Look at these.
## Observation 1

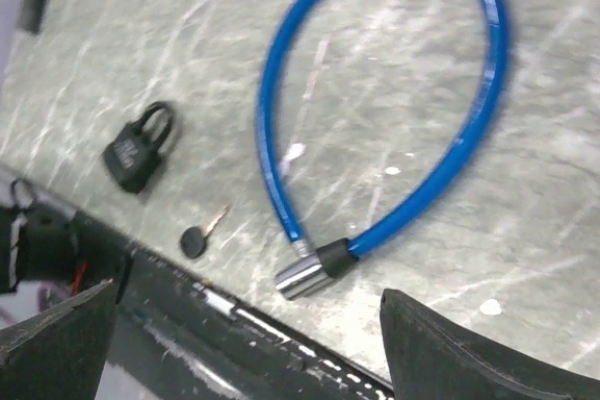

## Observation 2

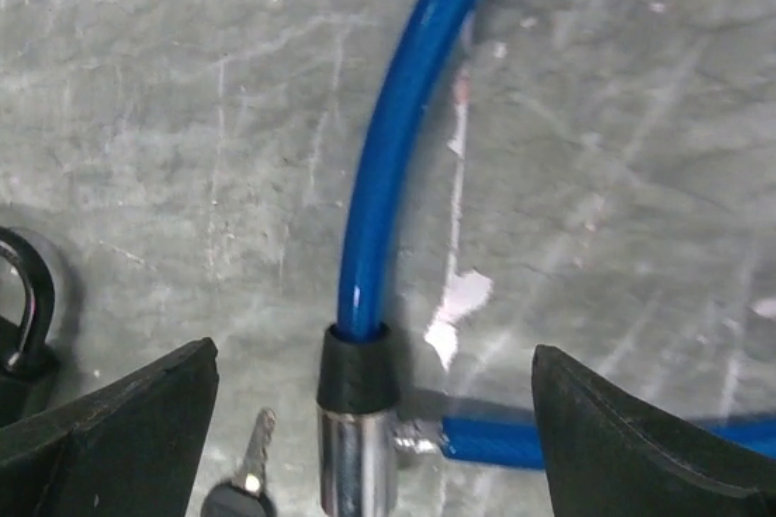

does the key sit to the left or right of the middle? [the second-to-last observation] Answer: left
